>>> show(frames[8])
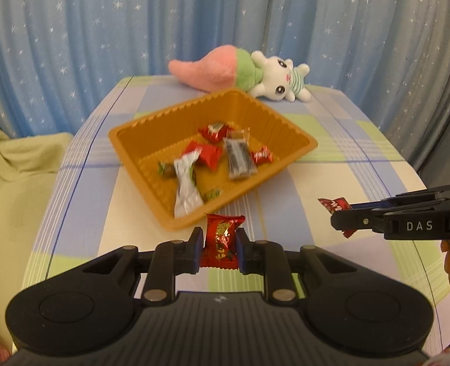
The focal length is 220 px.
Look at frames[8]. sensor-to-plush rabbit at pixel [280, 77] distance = 506 millimetres
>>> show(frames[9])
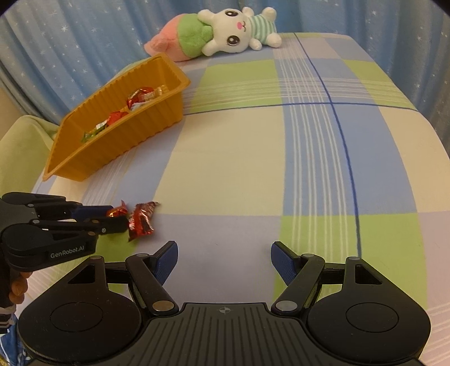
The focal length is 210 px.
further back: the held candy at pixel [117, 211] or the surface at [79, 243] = The held candy at pixel [117, 211]
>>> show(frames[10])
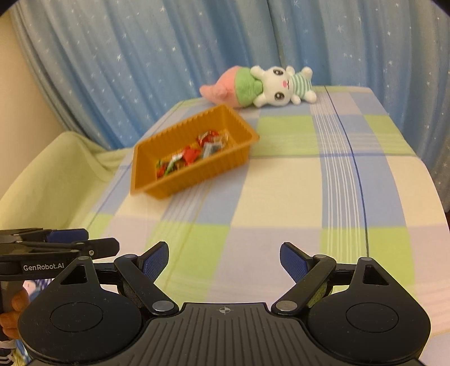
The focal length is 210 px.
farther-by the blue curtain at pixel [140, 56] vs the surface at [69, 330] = 741 millimetres
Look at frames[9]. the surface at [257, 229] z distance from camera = 190 millimetres
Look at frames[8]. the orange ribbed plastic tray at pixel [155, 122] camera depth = 349 millimetres
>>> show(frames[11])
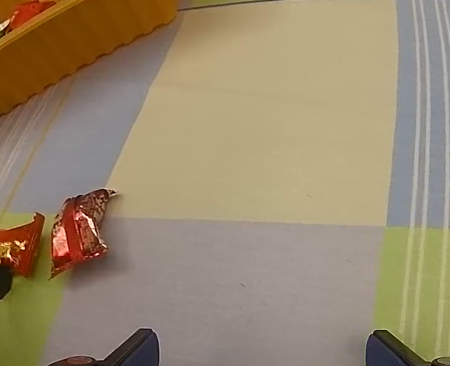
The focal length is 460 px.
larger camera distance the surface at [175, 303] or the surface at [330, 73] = The surface at [330, 73]
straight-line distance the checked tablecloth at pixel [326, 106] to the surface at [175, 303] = 125 millimetres
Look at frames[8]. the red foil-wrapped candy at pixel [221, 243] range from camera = 142 millimetres
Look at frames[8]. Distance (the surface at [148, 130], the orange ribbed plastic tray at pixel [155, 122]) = 17 millimetres
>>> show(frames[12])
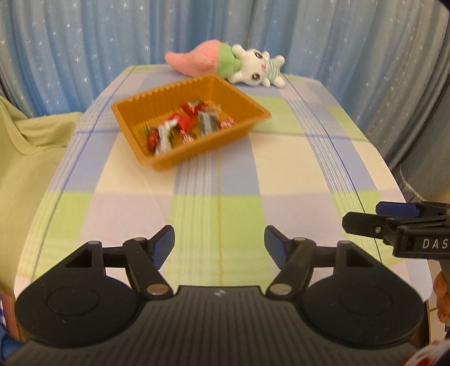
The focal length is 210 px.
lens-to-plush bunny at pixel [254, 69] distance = 575 millimetres
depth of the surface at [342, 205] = 357 millimetres
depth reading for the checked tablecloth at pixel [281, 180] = 385 millimetres
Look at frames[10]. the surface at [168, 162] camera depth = 511 millimetres
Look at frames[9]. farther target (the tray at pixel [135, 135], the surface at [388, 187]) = The tray at pixel [135, 135]
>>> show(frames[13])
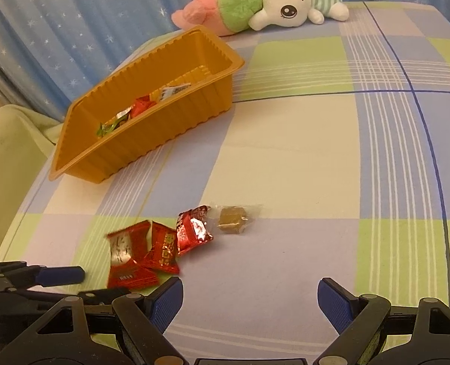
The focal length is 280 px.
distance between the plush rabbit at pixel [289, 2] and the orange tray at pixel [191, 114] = 305 millimetres
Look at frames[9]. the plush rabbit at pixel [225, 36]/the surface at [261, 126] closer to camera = The surface at [261, 126]
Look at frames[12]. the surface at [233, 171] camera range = 390 millimetres
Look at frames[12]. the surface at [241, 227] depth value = 316 millimetres
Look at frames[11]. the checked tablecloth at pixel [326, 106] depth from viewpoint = 239 millimetres
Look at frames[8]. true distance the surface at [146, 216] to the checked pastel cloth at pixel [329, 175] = 325 millimetres
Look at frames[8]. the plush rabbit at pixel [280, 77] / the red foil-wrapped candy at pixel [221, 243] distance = 501 millimetres
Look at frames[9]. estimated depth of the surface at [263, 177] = 219 millimetres
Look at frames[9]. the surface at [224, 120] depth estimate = 285 millimetres
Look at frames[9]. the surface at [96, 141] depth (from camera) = 251 millimetres
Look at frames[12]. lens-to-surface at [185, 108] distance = 471 millimetres
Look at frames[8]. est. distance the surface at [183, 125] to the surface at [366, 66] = 884 millimetres
